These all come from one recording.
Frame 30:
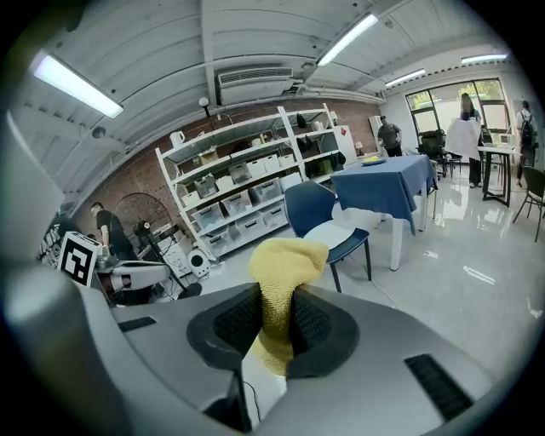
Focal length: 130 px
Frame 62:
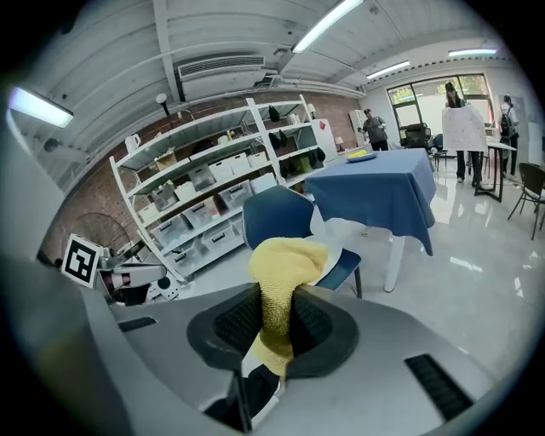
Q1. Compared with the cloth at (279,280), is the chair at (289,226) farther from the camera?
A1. Yep.

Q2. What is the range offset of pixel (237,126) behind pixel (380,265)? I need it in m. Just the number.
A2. 1.09

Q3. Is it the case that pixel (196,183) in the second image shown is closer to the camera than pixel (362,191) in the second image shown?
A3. Nope.

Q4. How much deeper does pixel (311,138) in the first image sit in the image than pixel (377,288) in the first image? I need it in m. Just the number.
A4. 1.57

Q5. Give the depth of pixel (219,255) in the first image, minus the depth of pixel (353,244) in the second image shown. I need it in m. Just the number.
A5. 0.71

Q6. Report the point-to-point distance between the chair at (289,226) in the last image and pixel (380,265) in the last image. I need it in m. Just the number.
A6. 0.81

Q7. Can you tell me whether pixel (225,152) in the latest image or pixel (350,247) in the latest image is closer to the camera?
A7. pixel (350,247) in the latest image

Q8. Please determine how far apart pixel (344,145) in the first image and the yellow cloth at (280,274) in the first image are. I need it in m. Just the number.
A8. 3.00

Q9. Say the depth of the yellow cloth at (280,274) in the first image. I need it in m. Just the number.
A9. 0.10

